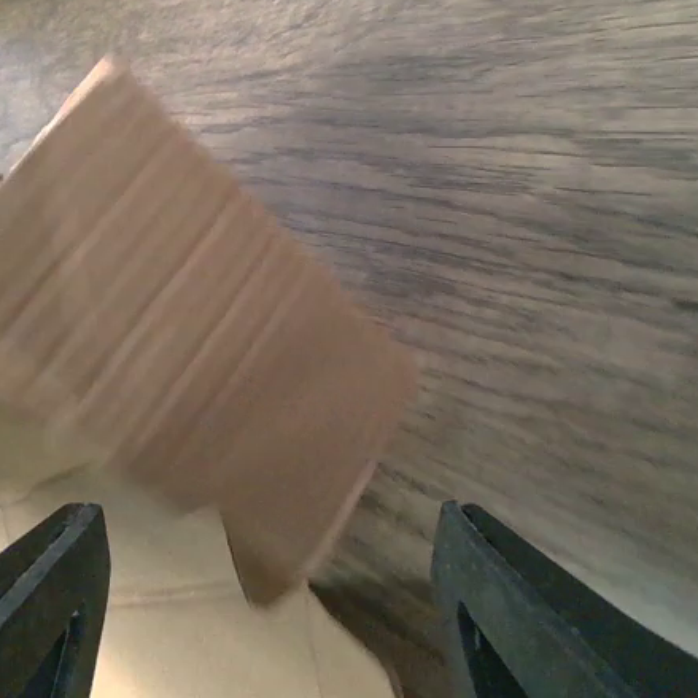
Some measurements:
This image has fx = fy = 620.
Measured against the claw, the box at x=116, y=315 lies left.
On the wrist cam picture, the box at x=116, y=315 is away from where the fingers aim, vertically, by 2 centimeters up.
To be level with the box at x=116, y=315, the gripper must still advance 3 centimeters.
